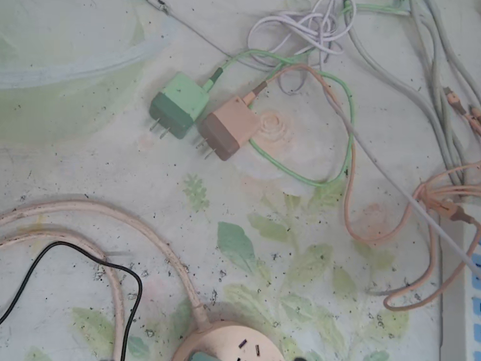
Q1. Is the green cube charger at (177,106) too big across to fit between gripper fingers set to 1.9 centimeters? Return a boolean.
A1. true

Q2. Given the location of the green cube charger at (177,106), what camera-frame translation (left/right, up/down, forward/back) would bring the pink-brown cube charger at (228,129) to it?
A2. left: 5 centimeters, up: 2 centimeters, back: 1 centimeter

